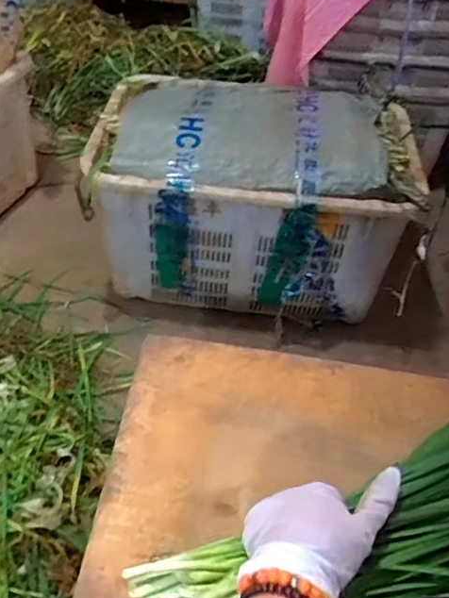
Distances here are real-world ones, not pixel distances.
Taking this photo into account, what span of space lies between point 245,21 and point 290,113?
85.9 cm

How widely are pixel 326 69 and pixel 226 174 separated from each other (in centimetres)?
46.7

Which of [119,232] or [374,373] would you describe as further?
[119,232]

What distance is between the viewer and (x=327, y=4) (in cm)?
132.9

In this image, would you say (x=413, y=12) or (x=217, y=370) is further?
(x=413, y=12)

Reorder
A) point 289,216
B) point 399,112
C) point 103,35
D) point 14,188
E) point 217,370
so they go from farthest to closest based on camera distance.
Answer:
point 103,35 → point 14,188 → point 399,112 → point 289,216 → point 217,370

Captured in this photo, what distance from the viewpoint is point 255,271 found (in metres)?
1.21

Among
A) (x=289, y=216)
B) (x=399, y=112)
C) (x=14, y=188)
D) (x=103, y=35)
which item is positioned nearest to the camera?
(x=289, y=216)

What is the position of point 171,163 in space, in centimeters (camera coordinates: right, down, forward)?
(-10.0, -25.3, 108.1)

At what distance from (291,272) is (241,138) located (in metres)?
0.29

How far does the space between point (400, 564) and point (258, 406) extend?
0.23 m

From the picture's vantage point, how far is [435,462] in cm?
50.1

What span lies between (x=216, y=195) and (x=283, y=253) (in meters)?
0.19

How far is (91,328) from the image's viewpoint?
1.33 meters

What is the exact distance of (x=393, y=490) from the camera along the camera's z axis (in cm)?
44.9

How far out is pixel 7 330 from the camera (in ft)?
4.04

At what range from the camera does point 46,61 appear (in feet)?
5.85

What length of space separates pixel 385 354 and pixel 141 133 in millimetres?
721

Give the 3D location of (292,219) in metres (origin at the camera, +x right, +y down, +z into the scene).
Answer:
(0.127, -0.148, 1.085)

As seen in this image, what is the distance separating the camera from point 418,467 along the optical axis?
0.50 m

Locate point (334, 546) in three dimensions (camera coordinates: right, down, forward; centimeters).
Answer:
(7.8, 17.5, 41.2)

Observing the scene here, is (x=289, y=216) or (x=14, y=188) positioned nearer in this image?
(x=289, y=216)

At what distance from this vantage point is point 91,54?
1.77 m
